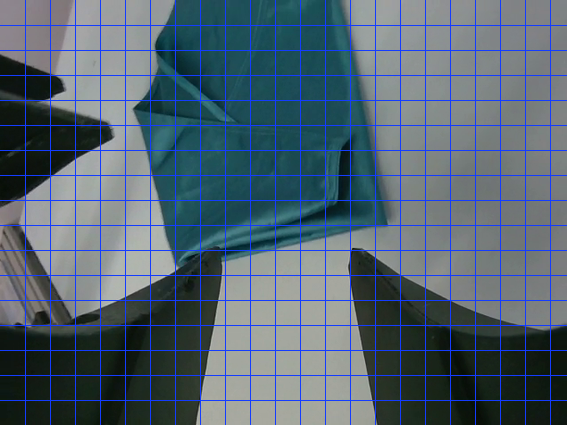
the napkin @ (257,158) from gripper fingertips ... 0.152 m
